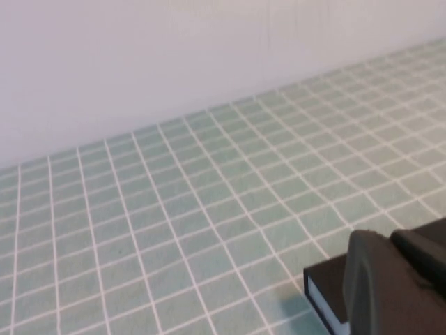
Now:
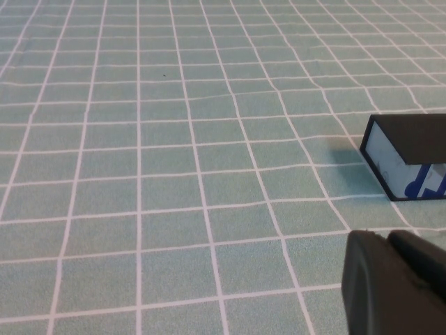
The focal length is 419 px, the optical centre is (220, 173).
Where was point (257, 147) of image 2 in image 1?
[217, 319]
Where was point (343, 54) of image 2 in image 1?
[271, 176]
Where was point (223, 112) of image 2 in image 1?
[180, 282]
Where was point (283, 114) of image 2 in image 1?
[233, 268]
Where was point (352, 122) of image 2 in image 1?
[292, 260]
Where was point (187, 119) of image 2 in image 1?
[150, 302]
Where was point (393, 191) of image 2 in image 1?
out of view
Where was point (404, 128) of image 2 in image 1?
[333, 278]
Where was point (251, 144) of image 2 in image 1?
[212, 317]
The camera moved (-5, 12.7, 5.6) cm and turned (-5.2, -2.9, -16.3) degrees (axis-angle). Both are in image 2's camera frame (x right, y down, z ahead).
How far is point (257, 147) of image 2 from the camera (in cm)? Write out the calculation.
Match in image 1: (217, 319)
Lens distortion: small
Without the rotation = (217, 319) rotated by (5.2, 2.9, 16.3) degrees = (203, 274)
Disparity in y = 274 - 147 = 127 px
Pixels from centre = 274 - 173 = 101 px
Depth = (focal length · move down - pixels from centre · move ahead) / disparity = (419 · 12.7 - 101 · 5.6) / 127 = (5321.3 - 565.6) / 127 = 4755.7 / 127 = 37.4 cm
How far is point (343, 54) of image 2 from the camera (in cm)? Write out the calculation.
Match in image 1: (271, 176)
Lens distortion: small
Without the rotation = (271, 176) rotated by (5.2, 2.9, 16.3) degrees = (295, 156)
Disparity in y = 156 - 54 = 102 px
Pixels from centre = 156 - 173 = -17 px
Depth = (focal length · move down - pixels from centre · move ahead) / disparity = (419 · 12.7 - (-17) · 5.6) / 102 = (5321.3 - (-95.2)) / 102 = 5416.5 / 102 = 53.1 cm
